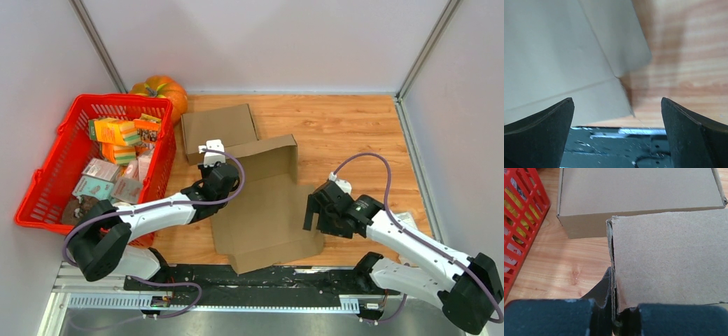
Q: Does the paper box at (551,52) lie on the left-hand or right-hand side of the gripper?
A: left
Q: Along the approach direction, how far must the gripper still advance to reach the paper box at (551,52)? Report lengths in cm. Leave out the unit.
A: 8
